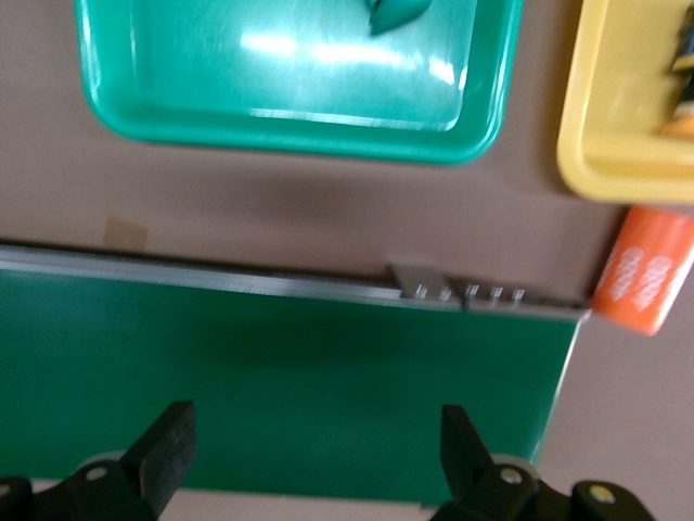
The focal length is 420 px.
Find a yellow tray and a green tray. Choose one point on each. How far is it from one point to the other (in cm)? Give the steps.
Yellow tray: at (615, 156), depth ≈ 28.7 cm
Green tray: at (273, 75), depth ≈ 26.6 cm
Difference in the image plane ≈ 23.6 cm
Depth difference = 28.7 - 26.6 = 2.1 cm
Total distance = sqrt(difference in the image plane^2 + depth difference^2) = sqrt(23.6^2 + 2.1^2) = 23.7 cm
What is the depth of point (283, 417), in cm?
26.2
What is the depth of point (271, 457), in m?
0.271
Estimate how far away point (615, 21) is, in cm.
26.0
